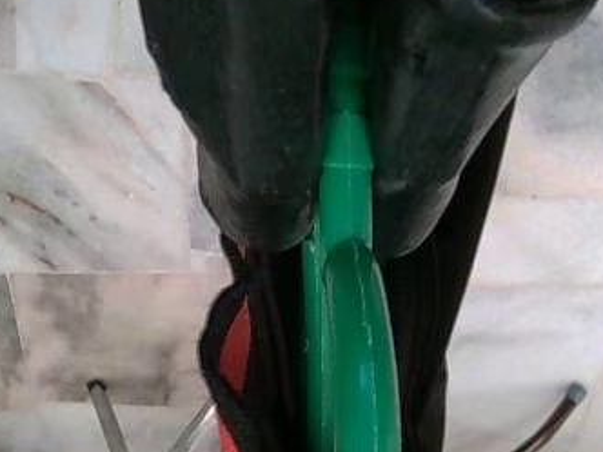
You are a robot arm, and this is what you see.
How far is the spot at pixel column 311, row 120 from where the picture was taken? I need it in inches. 2.6 inches
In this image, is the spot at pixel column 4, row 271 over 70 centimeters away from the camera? yep
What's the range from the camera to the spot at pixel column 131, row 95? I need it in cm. 88.7 centimeters
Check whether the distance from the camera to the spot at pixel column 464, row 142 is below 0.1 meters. yep
